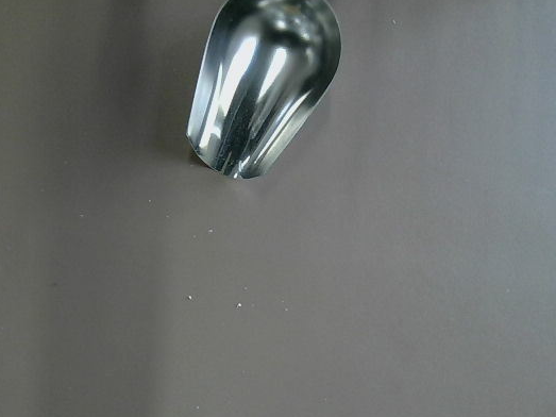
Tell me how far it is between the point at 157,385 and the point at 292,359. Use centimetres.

10.9 centimetres.

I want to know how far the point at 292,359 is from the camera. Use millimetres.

391 millimetres.

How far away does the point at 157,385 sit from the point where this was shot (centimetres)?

38.2 centimetres.

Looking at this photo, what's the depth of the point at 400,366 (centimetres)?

39.7 centimetres.

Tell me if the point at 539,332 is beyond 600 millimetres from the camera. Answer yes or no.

No.

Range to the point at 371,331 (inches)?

15.6 inches.

